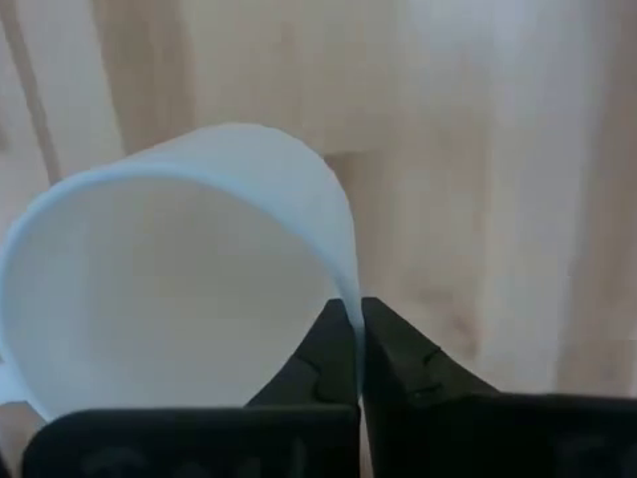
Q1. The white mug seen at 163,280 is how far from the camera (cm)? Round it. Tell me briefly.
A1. Approximately 14 cm.

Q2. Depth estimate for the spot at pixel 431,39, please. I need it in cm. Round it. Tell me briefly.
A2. About 19 cm from the camera.

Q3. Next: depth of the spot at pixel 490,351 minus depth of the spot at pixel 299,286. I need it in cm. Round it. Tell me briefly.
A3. About 11 cm further away.

